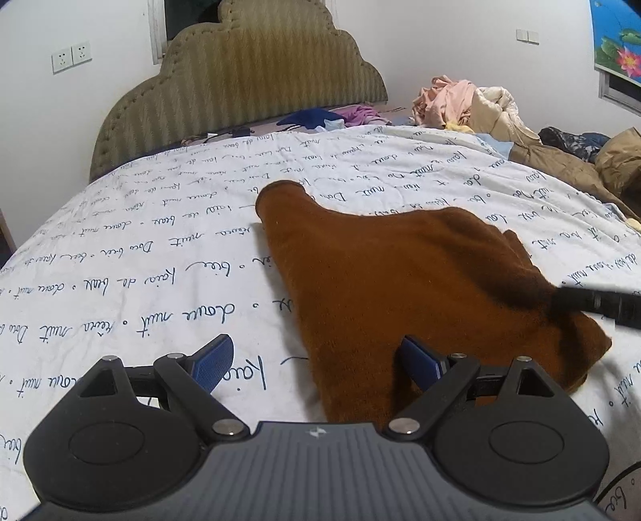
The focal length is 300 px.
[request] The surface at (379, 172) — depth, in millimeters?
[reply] From where the picture was taken, the surface at (379, 172) is about 488 mm away.
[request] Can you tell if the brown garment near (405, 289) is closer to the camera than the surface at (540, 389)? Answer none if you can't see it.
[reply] no
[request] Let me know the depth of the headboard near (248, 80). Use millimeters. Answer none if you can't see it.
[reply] The headboard near (248, 80) sits 1230 mm from the camera.
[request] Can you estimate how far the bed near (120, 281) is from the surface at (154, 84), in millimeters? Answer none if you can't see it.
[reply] Straight-line distance, the surface at (154, 84) to the bed near (120, 281): 1087 mm.
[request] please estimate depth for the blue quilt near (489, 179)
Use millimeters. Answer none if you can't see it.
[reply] none
